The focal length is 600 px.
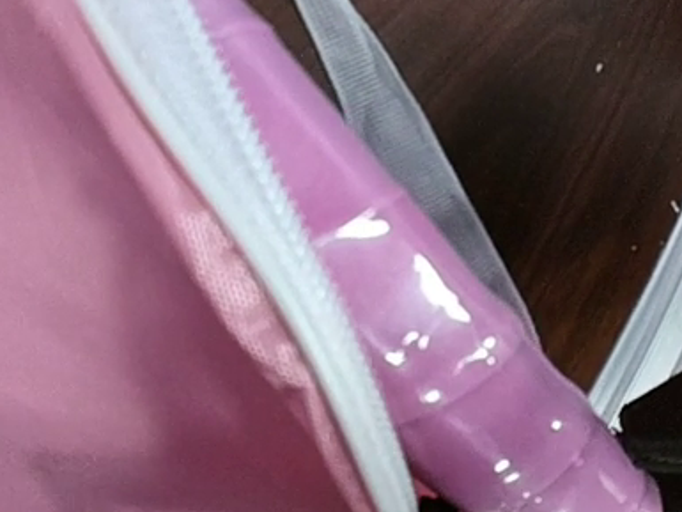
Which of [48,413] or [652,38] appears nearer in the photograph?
[48,413]

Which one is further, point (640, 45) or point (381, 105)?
point (640, 45)

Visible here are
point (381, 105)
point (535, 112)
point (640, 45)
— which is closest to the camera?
point (381, 105)

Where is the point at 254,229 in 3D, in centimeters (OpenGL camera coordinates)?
(-0.9, 0.3, -6.1)

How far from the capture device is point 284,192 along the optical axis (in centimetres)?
6.3

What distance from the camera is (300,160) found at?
65 mm

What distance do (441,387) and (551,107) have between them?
13.1 centimetres

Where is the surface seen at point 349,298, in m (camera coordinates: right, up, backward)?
(0.001, -0.005, -0.067)

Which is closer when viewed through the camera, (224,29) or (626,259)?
(224,29)

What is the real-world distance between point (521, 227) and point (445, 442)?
109 millimetres

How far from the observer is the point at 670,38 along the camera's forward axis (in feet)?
0.67

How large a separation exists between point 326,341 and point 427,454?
2.4cm

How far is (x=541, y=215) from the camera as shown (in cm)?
17.4

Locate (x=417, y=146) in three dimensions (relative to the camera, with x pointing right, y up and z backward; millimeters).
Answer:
(20, 28, -152)

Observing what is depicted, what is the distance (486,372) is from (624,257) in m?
0.15

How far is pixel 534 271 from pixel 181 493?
0.387ft

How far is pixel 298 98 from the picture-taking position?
2.55 inches

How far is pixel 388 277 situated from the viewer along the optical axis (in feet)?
0.22

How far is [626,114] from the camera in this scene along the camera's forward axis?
0.19m

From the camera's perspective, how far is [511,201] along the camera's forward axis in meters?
0.17

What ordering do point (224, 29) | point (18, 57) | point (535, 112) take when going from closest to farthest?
point (224, 29)
point (18, 57)
point (535, 112)

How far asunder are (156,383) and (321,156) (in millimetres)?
66

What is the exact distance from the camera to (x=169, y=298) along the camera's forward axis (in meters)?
0.10
